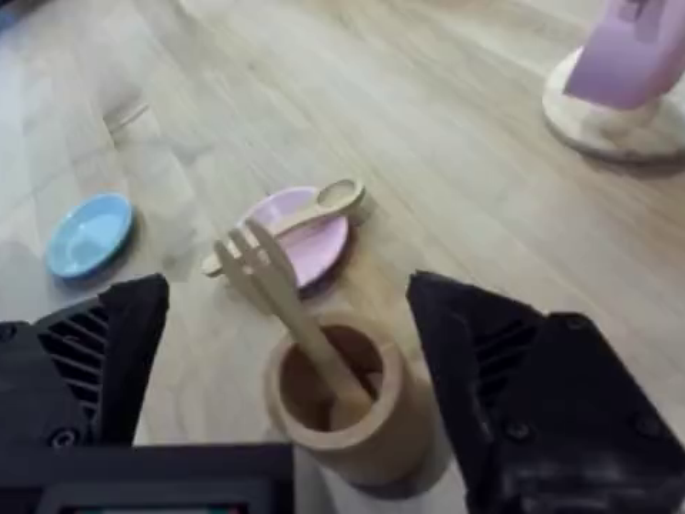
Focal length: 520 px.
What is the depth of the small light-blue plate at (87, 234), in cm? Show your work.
True size ~ 7.9 cm
Edge pixels: (53, 275), (129, 199)
Size in the image = sqrt((129 - 53)**2 + (275 - 199)**2) = 107 px
Depth = focal length * true size / size in the image = 520 * 7.9 / 107 = 38.4 cm
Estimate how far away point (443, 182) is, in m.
0.31
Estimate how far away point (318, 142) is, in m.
0.37
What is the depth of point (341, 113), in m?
0.38
